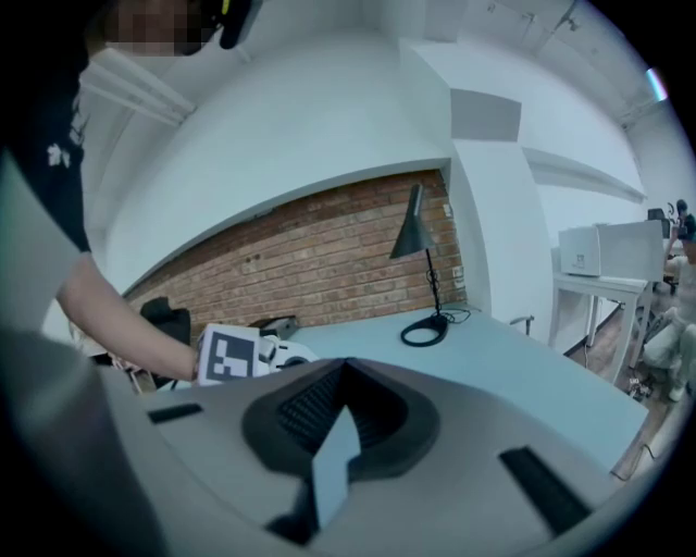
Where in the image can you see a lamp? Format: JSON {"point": [412, 230]}
